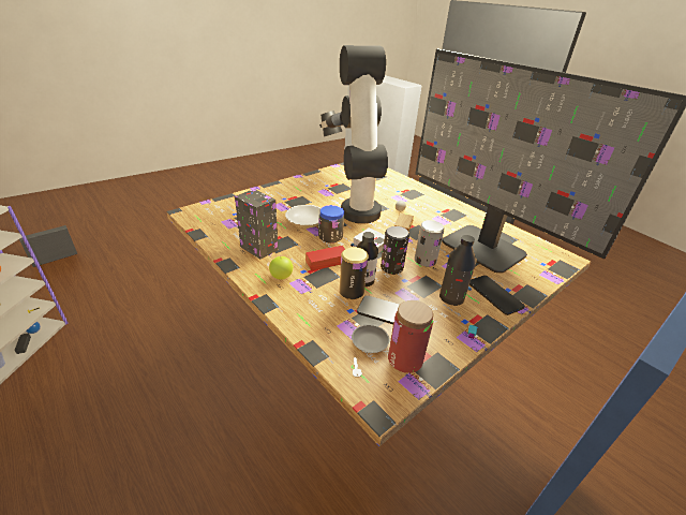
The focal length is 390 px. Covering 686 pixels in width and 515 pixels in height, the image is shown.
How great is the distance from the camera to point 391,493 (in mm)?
1490

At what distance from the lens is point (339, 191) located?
1510 millimetres

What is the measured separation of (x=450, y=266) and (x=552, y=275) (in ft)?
1.270

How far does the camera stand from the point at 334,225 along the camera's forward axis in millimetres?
1173

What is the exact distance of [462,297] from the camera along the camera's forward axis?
996 millimetres

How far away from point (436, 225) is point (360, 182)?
1.007 ft

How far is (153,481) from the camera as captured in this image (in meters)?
1.482

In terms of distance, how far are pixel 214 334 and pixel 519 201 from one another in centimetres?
164.4

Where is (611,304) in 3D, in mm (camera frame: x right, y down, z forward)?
(1681, 292, 2465)

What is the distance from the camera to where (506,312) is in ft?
3.223

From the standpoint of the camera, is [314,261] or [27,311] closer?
[314,261]

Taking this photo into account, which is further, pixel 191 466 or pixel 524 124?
pixel 191 466

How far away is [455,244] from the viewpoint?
122.6 cm

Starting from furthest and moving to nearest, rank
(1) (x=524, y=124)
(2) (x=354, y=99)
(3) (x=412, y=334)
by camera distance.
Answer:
(2) (x=354, y=99)
(1) (x=524, y=124)
(3) (x=412, y=334)

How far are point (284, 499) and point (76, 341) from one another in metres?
1.351

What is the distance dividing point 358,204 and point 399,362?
0.638 m

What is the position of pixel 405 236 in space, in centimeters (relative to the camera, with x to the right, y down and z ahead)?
(16.5, -5.5, 103.6)

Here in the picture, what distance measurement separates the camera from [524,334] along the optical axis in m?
2.212

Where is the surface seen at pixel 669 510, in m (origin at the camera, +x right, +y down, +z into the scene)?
(1.235, 0.956, 1.490)

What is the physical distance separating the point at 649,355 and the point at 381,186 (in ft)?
4.302

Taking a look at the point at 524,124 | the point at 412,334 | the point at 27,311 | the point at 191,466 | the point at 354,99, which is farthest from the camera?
the point at 27,311

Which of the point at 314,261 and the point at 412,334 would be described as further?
the point at 314,261

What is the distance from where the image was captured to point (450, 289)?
98.2cm
